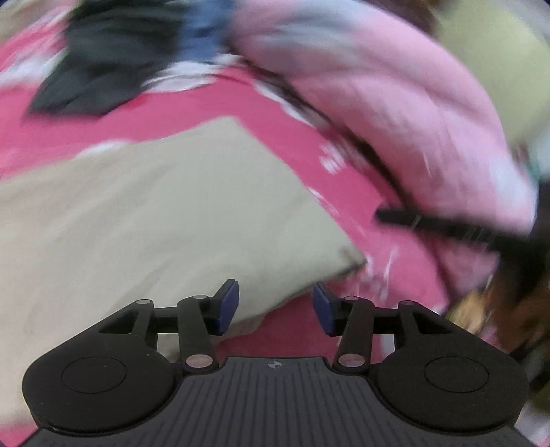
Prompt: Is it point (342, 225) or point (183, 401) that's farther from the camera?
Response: Point (342, 225) lies farther out.

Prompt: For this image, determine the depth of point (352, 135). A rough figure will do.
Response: It's 459 mm away.

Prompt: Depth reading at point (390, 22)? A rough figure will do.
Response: That's 337 mm.

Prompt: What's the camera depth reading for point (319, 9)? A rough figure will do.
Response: Roughly 353 mm from the viewpoint.

